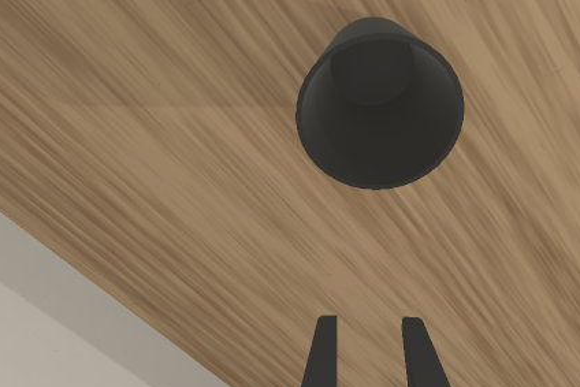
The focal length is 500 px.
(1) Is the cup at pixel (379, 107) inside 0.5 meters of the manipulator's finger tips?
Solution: Yes
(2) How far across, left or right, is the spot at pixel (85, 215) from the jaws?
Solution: Left by 21.2 centimeters
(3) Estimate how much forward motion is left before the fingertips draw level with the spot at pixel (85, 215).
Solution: 24.2 centimeters
